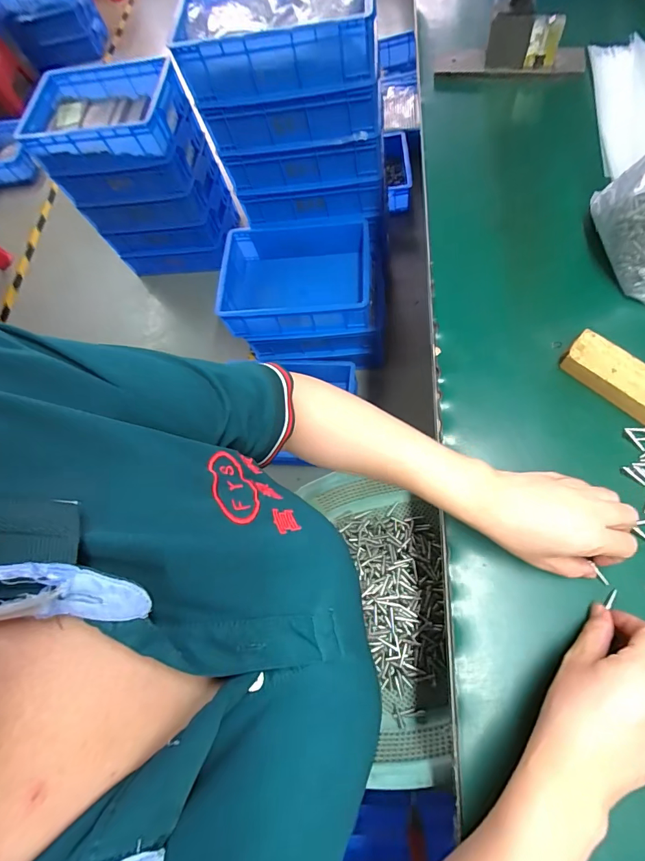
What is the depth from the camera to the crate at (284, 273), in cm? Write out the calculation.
Edge pixels: (218, 277), (373, 277)
Physical span parallel to the image plane ≈ 44.1 cm
Span in the image = 373 − 218 = 155 px
Focal length ≈ 390 px
Distance from the camera = focal length × physical span ÷ span in the image = 390 × 44.1 ÷ 155 = 111.0 cm
